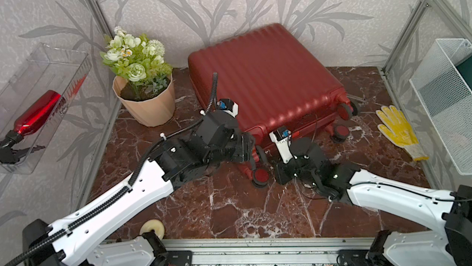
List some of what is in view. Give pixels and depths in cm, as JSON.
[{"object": "beige slotted plastic scoop", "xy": [354, 86], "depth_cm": 117.8}, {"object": "green white artificial flowers", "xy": [147, 72], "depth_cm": 86.2}]
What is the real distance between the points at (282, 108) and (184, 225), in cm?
45.5
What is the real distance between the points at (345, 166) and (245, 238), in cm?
42.6
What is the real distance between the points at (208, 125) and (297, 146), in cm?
23.7
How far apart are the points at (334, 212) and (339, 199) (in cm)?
29.3
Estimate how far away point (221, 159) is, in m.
0.59
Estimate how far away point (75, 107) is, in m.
0.93
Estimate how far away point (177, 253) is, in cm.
76.9
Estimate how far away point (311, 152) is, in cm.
62.5
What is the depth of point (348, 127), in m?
1.03
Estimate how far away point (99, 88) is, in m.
1.08
